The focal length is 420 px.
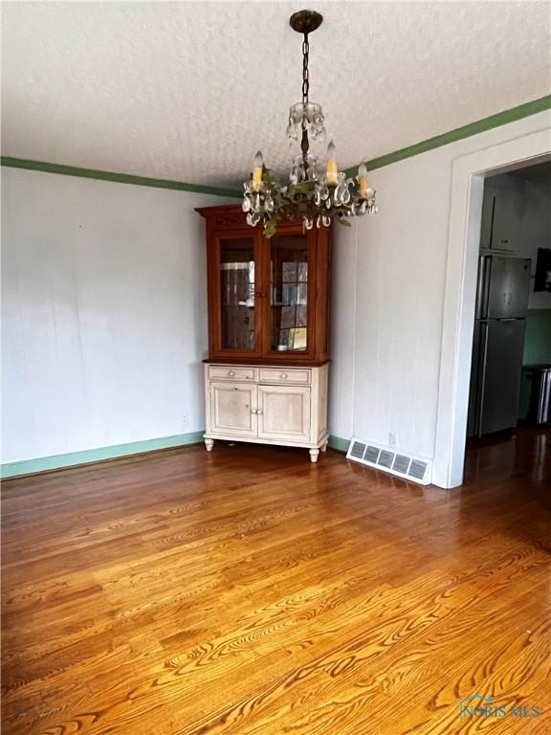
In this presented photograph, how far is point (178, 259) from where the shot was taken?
153 inches

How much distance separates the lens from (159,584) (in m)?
2.03

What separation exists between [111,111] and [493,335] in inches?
145

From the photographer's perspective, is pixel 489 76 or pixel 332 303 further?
pixel 332 303

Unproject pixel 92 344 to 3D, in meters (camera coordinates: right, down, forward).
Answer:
(-1.56, -0.20, 3.55)

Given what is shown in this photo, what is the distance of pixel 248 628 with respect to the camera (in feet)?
5.71

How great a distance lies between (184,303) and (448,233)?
2351 millimetres

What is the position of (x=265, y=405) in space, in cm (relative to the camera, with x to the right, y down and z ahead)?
(-9, 33, 369)

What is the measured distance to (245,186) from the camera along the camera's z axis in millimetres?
1816

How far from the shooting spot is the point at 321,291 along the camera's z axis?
3.55 meters

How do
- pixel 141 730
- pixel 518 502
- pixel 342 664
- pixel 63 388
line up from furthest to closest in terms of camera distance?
pixel 63 388 → pixel 518 502 → pixel 342 664 → pixel 141 730

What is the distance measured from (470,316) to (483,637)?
197cm

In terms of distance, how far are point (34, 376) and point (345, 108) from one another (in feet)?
9.70

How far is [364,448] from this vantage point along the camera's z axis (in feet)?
11.9

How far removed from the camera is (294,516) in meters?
2.67

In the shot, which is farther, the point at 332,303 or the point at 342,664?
the point at 332,303

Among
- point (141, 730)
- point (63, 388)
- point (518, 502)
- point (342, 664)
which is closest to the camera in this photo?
point (141, 730)

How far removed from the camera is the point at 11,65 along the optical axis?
6.38 feet

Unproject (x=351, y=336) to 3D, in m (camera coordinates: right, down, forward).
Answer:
(0.67, -0.28, 3.70)

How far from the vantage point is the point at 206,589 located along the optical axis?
1987mm

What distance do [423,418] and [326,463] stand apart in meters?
0.91

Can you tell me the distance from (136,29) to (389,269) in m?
2.27

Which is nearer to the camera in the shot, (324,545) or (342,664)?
(342,664)
